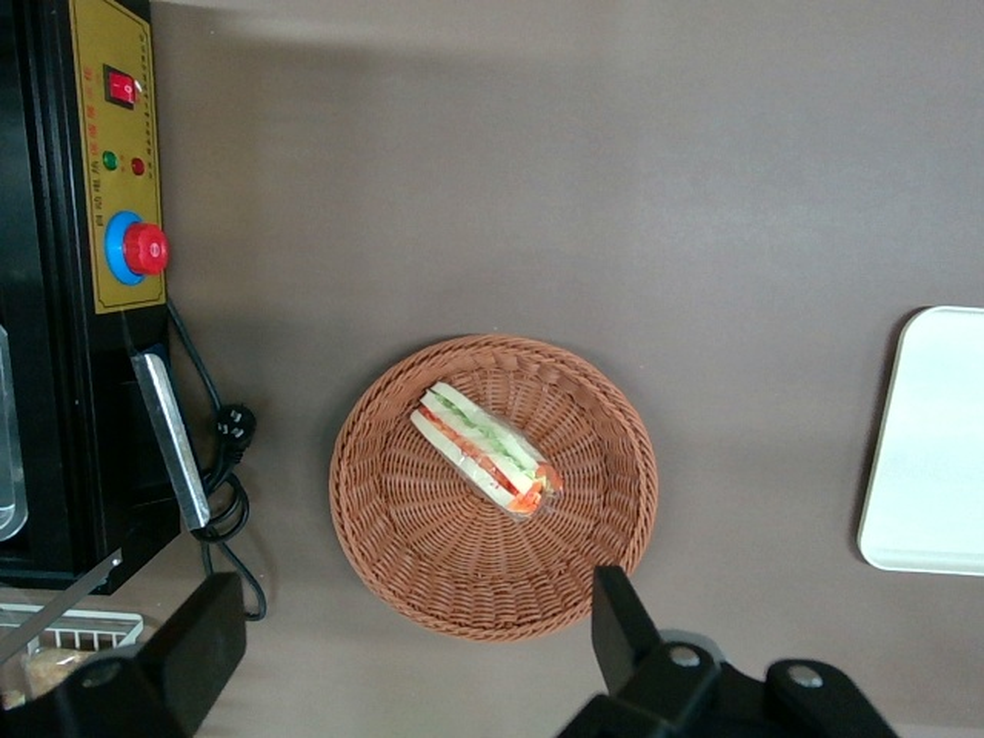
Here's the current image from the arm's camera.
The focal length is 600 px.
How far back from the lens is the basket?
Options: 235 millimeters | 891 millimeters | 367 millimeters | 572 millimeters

572 millimeters

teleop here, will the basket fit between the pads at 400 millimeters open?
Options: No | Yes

Yes

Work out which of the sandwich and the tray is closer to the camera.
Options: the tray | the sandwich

the sandwich

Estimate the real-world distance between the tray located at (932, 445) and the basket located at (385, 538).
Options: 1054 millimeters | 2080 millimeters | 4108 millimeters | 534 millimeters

534 millimeters

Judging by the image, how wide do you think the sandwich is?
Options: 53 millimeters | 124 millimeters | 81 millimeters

53 millimeters

